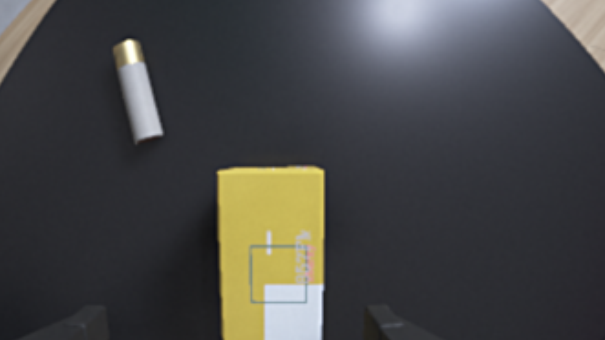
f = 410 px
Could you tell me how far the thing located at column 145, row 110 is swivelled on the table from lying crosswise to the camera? 74 deg
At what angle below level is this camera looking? 88 deg
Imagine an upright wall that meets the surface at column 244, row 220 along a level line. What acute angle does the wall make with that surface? 90 deg
